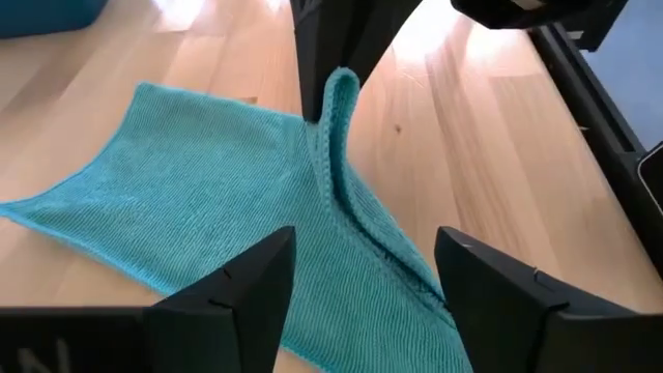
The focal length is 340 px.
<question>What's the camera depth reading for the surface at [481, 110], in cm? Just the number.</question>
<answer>25.3</answer>
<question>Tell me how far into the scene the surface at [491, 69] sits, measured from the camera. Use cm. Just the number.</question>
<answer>28.0</answer>
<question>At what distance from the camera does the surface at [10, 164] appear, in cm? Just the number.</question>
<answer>26.4</answer>
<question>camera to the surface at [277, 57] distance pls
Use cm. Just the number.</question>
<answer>31.7</answer>
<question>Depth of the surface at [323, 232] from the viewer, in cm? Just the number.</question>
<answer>20.0</answer>
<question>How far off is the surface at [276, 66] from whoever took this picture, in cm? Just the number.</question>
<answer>30.9</answer>
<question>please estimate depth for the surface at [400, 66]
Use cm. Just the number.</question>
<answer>29.4</answer>
